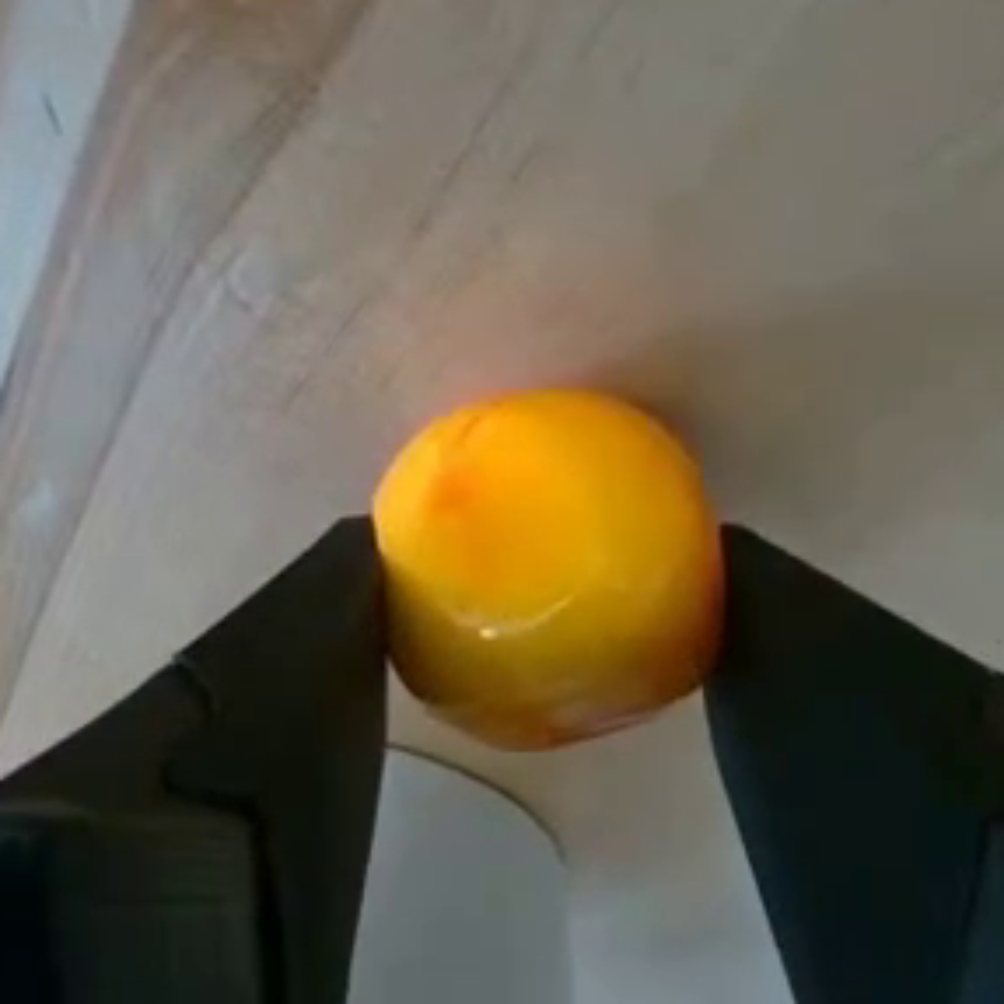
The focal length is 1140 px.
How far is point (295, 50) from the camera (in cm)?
8.4
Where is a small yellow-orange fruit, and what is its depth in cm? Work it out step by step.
Location: (550, 557)
Endpoints: (528, 388), (575, 742)
Apparent span = √((575 − 528)² + (742 − 388)²) = 357 px
Physical span ≈ 3.0 cm
Distance = focal length × physical span ÷ apparent span = 1140 × 3.0 ÷ 357 = 9.6 cm
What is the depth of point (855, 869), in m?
0.072
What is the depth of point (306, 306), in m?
0.101
